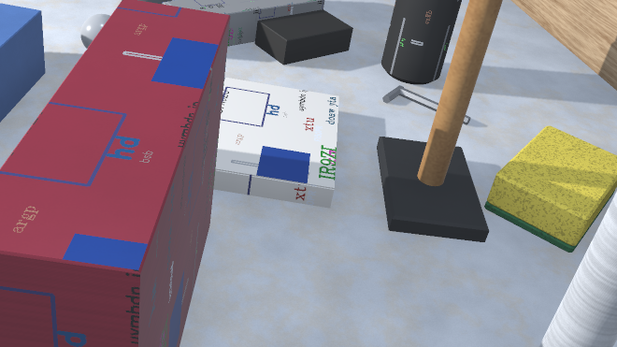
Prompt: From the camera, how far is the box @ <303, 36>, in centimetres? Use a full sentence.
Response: The z-distance from the camera to the box @ <303, 36> is 70.8 cm.

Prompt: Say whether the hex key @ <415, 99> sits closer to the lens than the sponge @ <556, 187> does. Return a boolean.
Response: False

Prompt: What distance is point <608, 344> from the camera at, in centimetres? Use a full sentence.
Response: The distance from the camera to point <608, 344> comes out to 27.7 cm.

